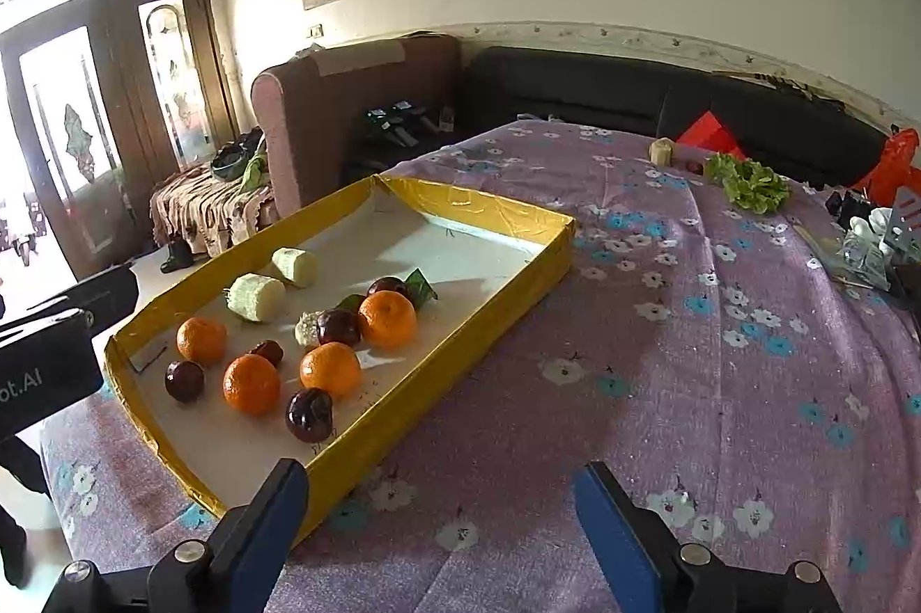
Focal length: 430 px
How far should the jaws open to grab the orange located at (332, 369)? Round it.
about 4 centimetres
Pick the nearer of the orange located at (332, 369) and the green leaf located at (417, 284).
the orange
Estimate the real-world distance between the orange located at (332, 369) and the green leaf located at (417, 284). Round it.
about 10 centimetres
